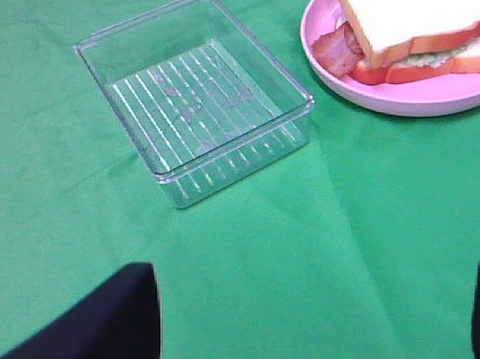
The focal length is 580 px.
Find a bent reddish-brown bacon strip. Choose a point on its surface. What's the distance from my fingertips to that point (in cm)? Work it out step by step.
Where the fingertips would meet: pixel (313, 300), depth ≈ 12.1 cm
Bent reddish-brown bacon strip: pixel (337, 52), depth ≈ 50.8 cm
Ahead = object depth - fingertip depth = 50.8 - 12.1 = 38.7 cm
Right of the fingertips ≈ 2.1 cm
Down from the fingertips ≈ -11.7 cm
Total distance = √(ahead² + right² + down²) = √(38.7² + 2.1² + (-11.7)²) = 40.5 cm
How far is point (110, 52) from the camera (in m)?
0.528
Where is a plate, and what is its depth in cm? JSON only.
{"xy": [452, 92], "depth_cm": 50.0}
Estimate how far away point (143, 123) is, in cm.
50.6
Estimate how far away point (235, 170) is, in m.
0.447
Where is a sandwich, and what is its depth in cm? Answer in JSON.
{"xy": [418, 19], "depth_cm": 49.4}
